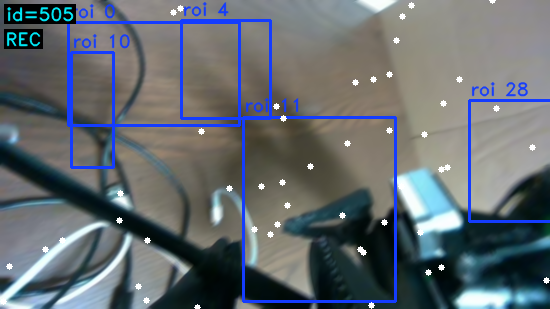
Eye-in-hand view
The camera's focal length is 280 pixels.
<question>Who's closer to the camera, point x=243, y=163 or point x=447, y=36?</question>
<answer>Point x=243, y=163</answer>
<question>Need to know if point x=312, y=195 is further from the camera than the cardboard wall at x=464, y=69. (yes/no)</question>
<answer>No</answer>
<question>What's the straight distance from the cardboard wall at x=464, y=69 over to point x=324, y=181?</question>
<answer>22.4 inches</answer>
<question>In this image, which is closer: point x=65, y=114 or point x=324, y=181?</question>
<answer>Point x=65, y=114</answer>
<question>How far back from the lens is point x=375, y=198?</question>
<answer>23.8 inches</answer>
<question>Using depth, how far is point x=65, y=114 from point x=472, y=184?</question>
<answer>35.9 inches</answer>
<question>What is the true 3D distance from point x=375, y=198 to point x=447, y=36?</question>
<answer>20.4 inches</answer>
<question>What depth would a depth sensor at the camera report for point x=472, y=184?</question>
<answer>30.5 inches</answer>
